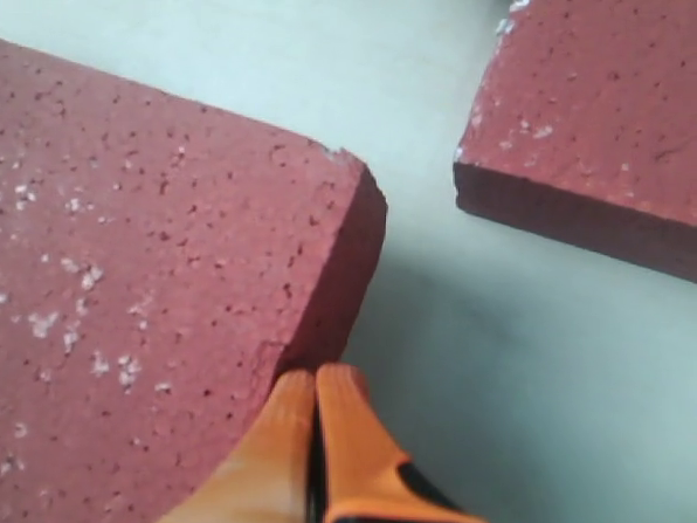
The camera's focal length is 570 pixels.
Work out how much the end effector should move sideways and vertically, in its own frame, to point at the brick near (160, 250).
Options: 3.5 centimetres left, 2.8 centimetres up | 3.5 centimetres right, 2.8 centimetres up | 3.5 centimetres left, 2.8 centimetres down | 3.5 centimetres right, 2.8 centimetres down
3.5 centimetres left, 2.8 centimetres up
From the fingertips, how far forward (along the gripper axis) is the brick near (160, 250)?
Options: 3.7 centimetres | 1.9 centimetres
1.9 centimetres
